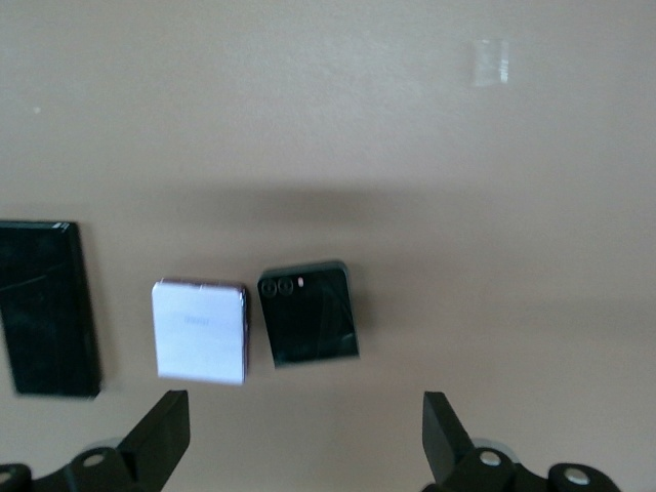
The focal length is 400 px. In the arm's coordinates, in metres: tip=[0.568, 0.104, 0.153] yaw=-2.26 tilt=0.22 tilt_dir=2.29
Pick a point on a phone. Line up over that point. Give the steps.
Phone: at (305, 297)
Spot straight below the gripper: (324, 271)
Gap right in the picture ≈ -0.015 m
Gap up in the picture ≈ -0.021 m
Picture right, in the arm's axes = (cos(yaw), sin(yaw)) = (cos(-2.26), sin(-2.26)) = (-0.636, -0.772)
Picture up, in the arm's axes = (-sin(yaw), cos(yaw)) = (0.772, -0.636)
Move = gap right × picture right + gap up × picture up = -0.015 × (-0.636, -0.772) + (-0.021) × (0.772, -0.636) = (-0.007, 0.025) m
Goal = tip + move = (0.568, 0.104) + (-0.007, 0.025) = (0.561, 0.129) m
Length of the move = √((-0.007)² + 0.025²) = 0.026 m
Lined up already (within 0.02 m)? 0.026 ≥ 0.02, so no
